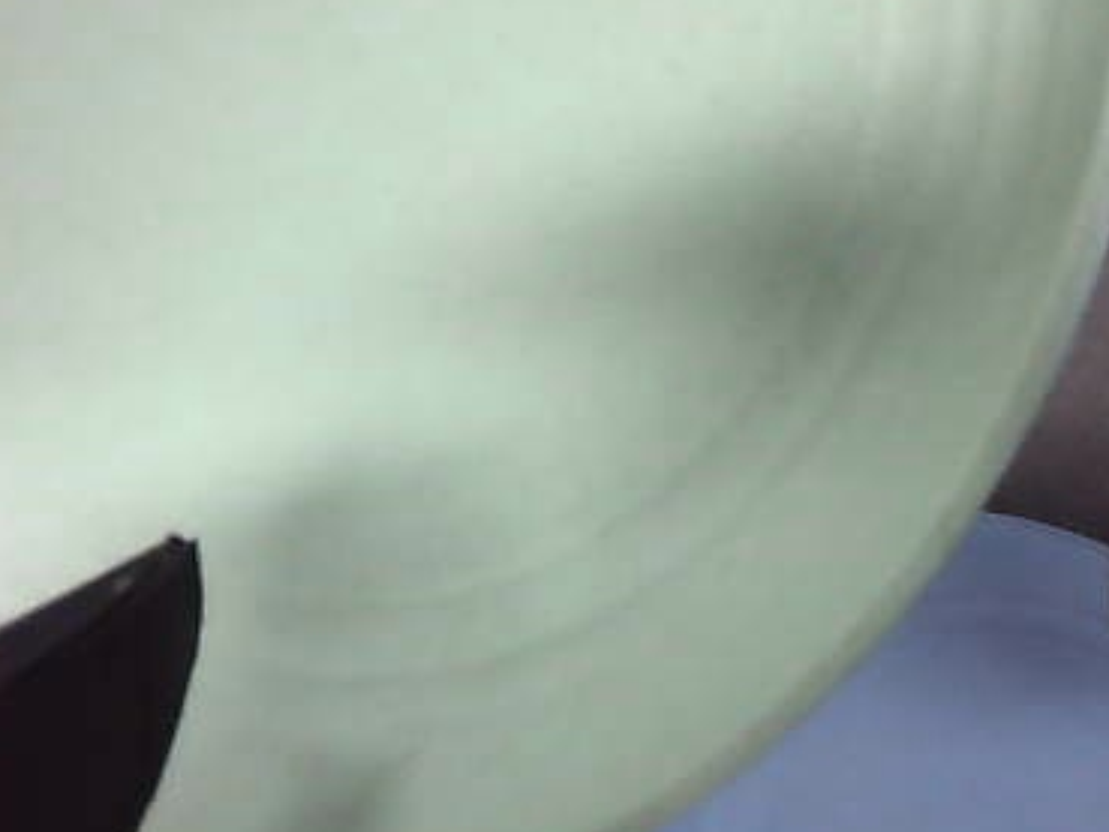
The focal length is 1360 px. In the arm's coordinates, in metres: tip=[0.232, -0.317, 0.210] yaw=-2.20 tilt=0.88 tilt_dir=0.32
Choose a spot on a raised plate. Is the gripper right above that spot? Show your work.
Raised plate: at (401, 175)
Spot straight below the gripper: (842, 556)
Gap right in the picture ≈ -0.066 m
Gap up in the picture ≈ 0.052 m
Picture right, in the arm's axes = (cos(yaw), sin(yaw)) = (cos(-2.20), sin(-2.20)) = (-0.589, -0.808)
Picture up, in the arm's axes = (-sin(yaw), cos(yaw)) = (0.808, -0.589)
Move = gap right · picture right + gap up · picture up = -0.066 · (-0.589, -0.808) + 0.052 · (0.808, -0.589) = (0.081, 0.023) m
Goal = tip + move = (0.232, -0.317) + (0.081, 0.023) = (0.313, -0.294) m
Distance to move = √(0.081² + 0.023²) = 0.084 m
Lined up (within 0.02 m)? 0.084 ≥ 0.02, so no
